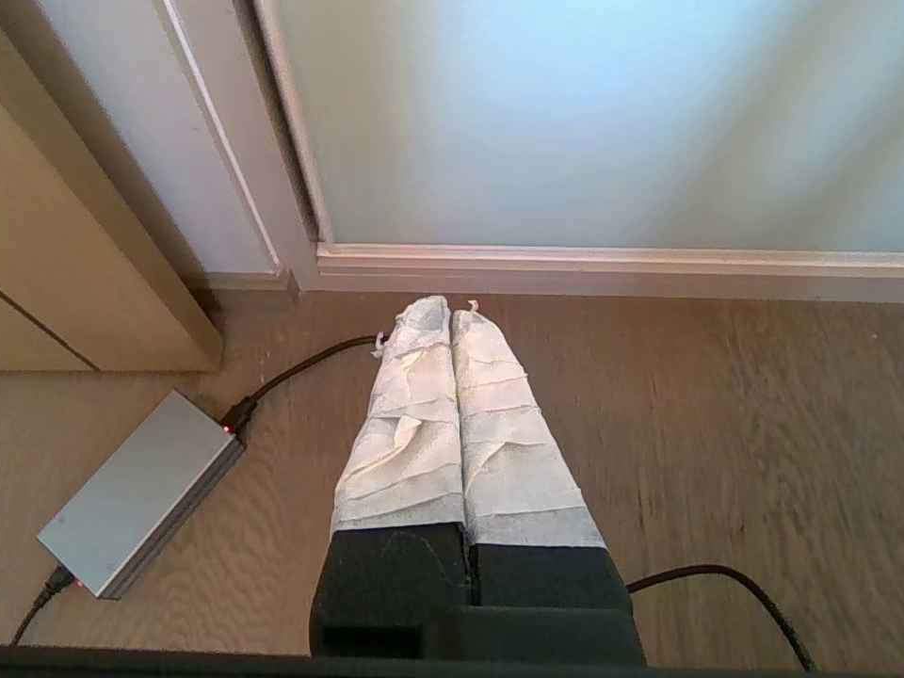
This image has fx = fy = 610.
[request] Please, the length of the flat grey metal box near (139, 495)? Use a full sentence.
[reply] The overall length of the flat grey metal box near (139, 495) works out to 21.5 cm.
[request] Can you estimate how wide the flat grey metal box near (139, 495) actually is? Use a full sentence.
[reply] The flat grey metal box near (139, 495) measures 11.1 cm across.
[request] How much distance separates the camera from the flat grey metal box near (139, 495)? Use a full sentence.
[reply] Looking through the camera, the flat grey metal box near (139, 495) is about 66.9 cm away.
